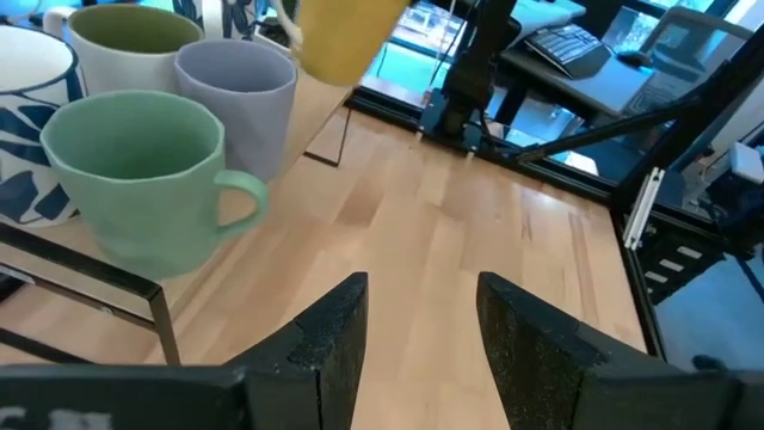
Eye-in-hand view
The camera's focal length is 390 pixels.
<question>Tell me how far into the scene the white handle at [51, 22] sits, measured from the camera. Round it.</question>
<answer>12 inches</answer>
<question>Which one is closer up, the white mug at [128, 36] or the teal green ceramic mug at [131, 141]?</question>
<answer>The teal green ceramic mug</answer>
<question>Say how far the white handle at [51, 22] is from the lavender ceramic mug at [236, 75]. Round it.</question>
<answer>6 inches</answer>
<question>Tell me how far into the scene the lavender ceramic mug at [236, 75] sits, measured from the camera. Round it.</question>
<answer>13 inches</answer>
